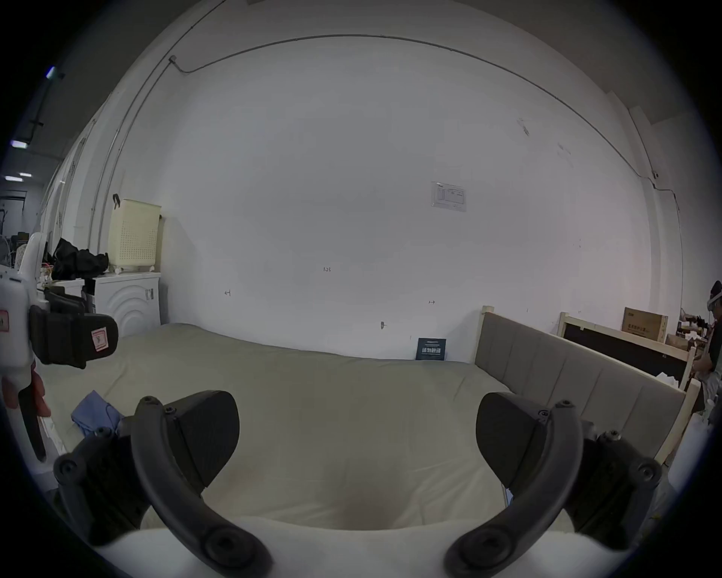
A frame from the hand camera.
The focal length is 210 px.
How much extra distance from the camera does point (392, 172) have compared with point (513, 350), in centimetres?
34.6
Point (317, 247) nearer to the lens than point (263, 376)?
No
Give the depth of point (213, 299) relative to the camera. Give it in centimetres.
118.7
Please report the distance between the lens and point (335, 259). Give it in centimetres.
116.0
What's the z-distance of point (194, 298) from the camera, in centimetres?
118.9
